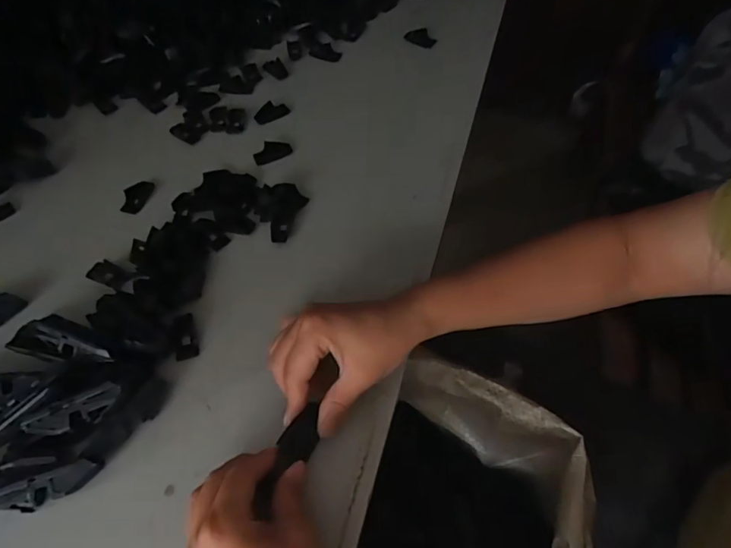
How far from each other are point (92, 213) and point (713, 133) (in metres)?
0.835

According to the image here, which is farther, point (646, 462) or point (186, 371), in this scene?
point (646, 462)

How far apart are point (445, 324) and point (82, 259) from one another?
0.351 meters

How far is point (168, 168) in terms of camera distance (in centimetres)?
52.8

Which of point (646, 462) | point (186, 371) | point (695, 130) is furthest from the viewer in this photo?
point (695, 130)

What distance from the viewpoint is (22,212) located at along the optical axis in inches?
19.53

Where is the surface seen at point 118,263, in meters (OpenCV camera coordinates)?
(-0.236, -0.010, 0.460)

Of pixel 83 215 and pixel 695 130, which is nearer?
pixel 83 215

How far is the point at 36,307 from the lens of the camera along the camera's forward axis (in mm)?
432

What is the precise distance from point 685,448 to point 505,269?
10.06 inches

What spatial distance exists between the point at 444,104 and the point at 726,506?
0.473 m

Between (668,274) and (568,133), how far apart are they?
37.68 inches

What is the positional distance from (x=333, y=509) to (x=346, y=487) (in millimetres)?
16

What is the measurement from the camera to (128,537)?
33.0 centimetres

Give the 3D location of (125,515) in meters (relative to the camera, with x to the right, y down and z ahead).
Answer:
(-0.167, 0.168, 0.338)

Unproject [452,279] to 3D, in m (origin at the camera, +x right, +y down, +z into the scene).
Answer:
(0.067, 0.004, 0.376)

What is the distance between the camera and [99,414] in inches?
13.24

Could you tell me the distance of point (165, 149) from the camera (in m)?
0.549

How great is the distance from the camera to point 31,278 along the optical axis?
1.478 ft

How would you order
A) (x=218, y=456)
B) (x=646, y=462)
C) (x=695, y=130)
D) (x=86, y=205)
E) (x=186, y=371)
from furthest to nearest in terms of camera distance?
(x=695, y=130)
(x=86, y=205)
(x=646, y=462)
(x=186, y=371)
(x=218, y=456)

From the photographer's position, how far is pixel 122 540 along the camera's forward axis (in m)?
0.330

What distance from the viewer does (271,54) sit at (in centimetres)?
64.8

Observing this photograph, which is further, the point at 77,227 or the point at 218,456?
the point at 77,227
